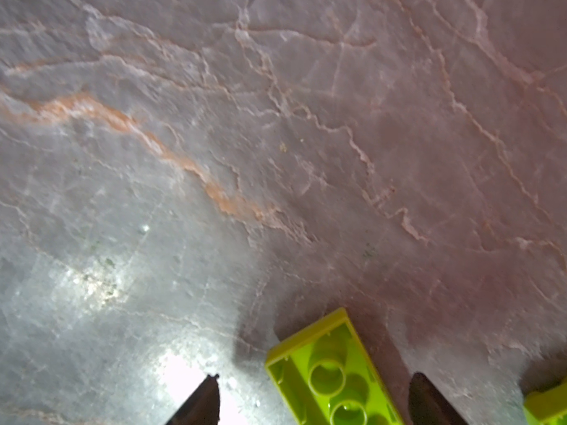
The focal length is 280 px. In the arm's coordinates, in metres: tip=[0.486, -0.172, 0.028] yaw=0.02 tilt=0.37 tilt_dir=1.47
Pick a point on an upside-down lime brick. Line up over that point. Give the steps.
Upside-down lime brick: at (344, 415)
Going straight down, the gripper lands at: (311, 384)
Error right in the picture ≈ 0.012 m
Error up in the picture ≈ -0.013 m
Picture right, in the arm's axes = (cos(yaw), sin(yaw)) = (cos(0.02), sin(0.02)) = (1.000, 0.020)
Picture up, in the arm's axes = (-sin(yaw), cos(yaw)) = (-0.020, 1.000)
Move = error right × picture right + error up × picture up = 0.012 × (1.000, 0.020) + (-0.013) × (-0.020, 1.000) = (0.012, -0.013) m
Goal = tip + move = (0.486, -0.172) + (0.012, -0.013) = (0.498, -0.185) m
Distance to move = √(0.012² + (-0.013)²) = 0.018 m
Lined up to begin with (within 0.02 m)? 0.018 < 0.02, so yes
